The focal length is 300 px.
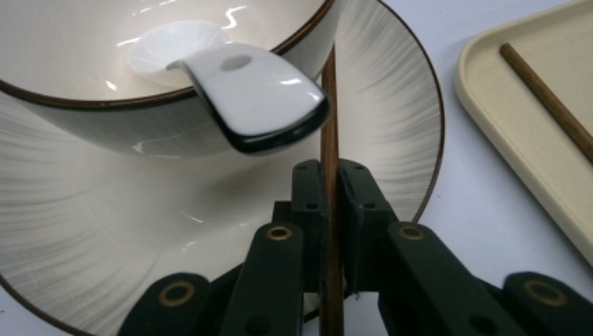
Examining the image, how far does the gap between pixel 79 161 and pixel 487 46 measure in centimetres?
20.8

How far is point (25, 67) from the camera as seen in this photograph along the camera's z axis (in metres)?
0.094

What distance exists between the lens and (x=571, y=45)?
0.164 meters

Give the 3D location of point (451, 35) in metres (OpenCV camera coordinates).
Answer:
(0.089, -0.075, 0.172)

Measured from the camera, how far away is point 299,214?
75 millimetres

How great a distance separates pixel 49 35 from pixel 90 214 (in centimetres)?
6.8

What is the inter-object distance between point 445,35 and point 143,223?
184 millimetres

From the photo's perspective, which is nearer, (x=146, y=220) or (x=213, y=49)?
(x=213, y=49)

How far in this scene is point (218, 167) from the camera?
13.2 centimetres

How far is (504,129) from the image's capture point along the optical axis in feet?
0.466

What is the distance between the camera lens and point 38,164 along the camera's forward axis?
12.5 centimetres

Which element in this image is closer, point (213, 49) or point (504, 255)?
point (213, 49)

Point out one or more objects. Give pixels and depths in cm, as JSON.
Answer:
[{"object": "white spoon", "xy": [245, 90], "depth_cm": 5.0}, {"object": "bowl", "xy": [84, 42], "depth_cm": 11.7}, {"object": "plate", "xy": [381, 105], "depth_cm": 13.7}]

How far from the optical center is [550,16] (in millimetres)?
162

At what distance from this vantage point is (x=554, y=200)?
0.118 meters

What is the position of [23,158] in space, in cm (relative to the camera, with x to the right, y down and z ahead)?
(-11.1, -0.3, 12.2)

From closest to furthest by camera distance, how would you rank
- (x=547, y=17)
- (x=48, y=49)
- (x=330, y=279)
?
(x=330, y=279)
(x=48, y=49)
(x=547, y=17)

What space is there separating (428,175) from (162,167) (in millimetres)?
108
